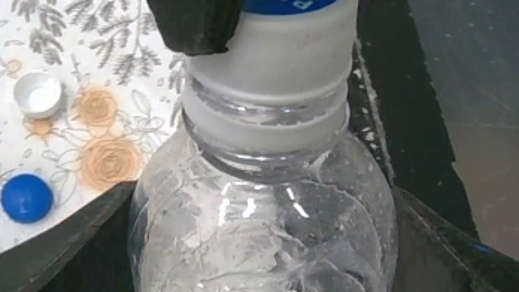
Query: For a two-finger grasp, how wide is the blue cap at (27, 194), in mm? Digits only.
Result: 30
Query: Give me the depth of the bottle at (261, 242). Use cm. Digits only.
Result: 11.1
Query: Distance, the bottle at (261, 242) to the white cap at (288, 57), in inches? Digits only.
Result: 1.5
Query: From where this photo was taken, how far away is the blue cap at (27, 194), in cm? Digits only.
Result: 36.6
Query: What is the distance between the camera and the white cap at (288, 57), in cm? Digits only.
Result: 9.2
